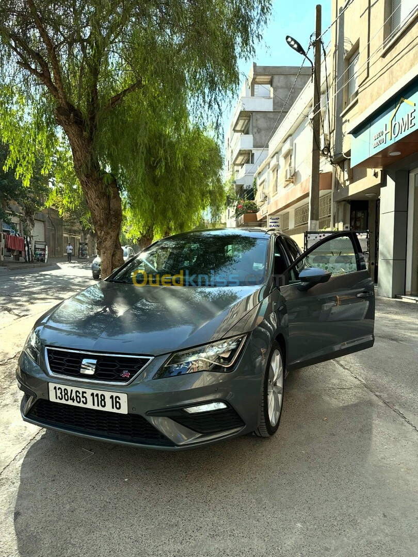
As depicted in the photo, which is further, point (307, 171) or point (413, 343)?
point (307, 171)

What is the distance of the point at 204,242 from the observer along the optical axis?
4.07m

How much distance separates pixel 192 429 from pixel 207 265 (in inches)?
64.6

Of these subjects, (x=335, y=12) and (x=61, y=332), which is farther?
(x=335, y=12)

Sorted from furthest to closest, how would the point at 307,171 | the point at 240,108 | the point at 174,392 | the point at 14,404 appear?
the point at 240,108 → the point at 307,171 → the point at 14,404 → the point at 174,392

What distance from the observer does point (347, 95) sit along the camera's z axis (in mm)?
13977

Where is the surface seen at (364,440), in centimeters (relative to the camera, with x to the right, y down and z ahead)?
(109, 114, 298)

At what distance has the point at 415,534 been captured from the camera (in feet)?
6.56

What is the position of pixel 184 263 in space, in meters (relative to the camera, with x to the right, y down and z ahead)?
(-0.22, -0.14, 3.81)

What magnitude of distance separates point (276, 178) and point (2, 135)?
2097 centimetres

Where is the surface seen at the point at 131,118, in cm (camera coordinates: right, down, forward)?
(-132, -271, 720)

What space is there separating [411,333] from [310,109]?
538 inches

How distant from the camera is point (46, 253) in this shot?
1155 inches

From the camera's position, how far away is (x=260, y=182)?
33.9m

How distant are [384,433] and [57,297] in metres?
8.95

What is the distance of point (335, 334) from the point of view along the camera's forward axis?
3908mm

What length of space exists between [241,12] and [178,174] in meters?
3.86

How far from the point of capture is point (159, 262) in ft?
13.0

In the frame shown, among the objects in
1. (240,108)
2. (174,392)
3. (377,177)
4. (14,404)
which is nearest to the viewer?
(174,392)

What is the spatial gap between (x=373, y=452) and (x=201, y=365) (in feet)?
4.54

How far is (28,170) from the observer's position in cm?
821

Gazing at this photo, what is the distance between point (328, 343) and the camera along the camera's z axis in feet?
12.6

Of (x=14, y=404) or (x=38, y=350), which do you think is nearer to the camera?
(x=38, y=350)
